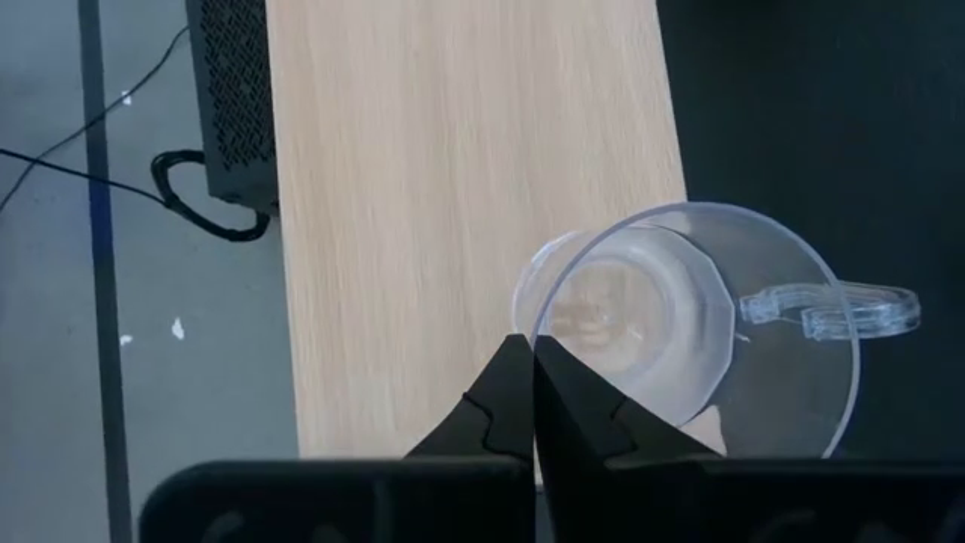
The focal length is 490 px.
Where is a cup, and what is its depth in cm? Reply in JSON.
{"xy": [688, 299], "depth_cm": 17.1}
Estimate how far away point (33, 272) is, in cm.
145.8
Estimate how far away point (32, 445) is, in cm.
140.8
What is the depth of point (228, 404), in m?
1.312
